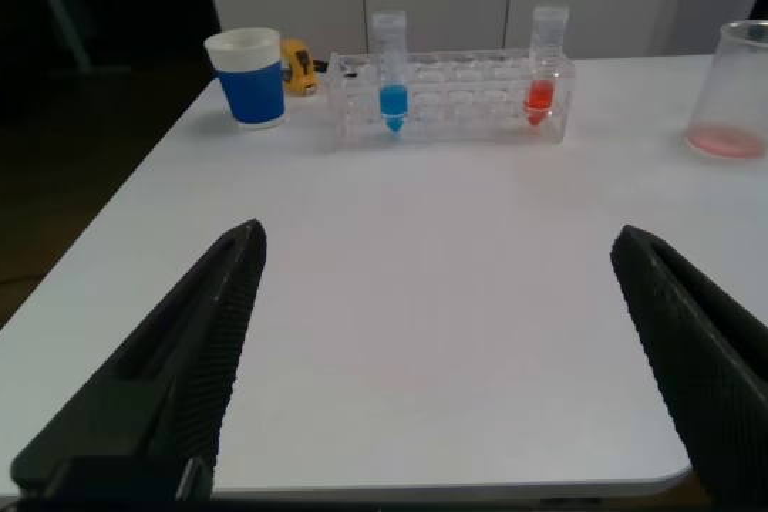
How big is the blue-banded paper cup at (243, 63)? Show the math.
Physical size ≈ 10.7 cm
Edge pixels: (241, 28), (248, 128)
Size in the image = √((248 - 241)² + (128 - 28)²) = 100 px
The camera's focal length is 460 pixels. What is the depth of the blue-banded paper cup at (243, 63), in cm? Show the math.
Depth = focal length · physical size / size in the image = 460 · 10.7 / 100 = 49.2 cm
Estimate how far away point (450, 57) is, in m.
0.479
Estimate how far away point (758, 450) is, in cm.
6.7
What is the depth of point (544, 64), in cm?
43.1
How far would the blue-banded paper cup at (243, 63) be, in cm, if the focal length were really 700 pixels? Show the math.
Depth = focal length · physical size / size in the image = 700 · 10.7 / 100 = 74.9 cm
